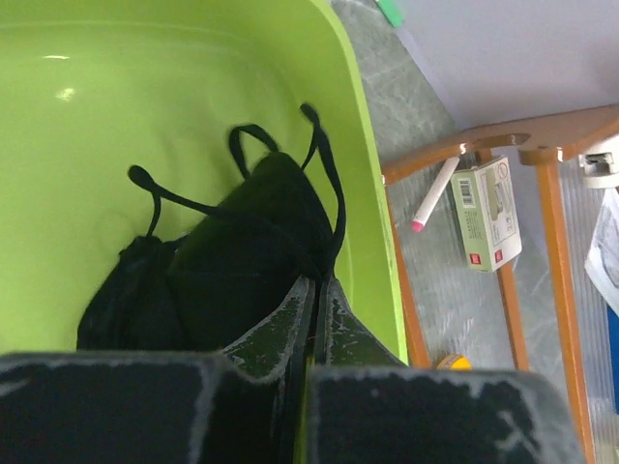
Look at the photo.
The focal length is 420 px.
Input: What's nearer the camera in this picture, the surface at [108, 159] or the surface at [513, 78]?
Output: the surface at [108, 159]
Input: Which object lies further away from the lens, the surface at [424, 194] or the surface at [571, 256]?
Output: the surface at [424, 194]
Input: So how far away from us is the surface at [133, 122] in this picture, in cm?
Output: ~28.0 centimetres
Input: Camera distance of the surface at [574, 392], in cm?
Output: ~32.4 centimetres
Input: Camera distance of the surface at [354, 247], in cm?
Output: ~32.7 centimetres
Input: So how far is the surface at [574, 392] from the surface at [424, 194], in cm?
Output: ~22.0 centimetres
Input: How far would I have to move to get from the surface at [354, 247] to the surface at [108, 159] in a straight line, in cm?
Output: ~18.1 centimetres
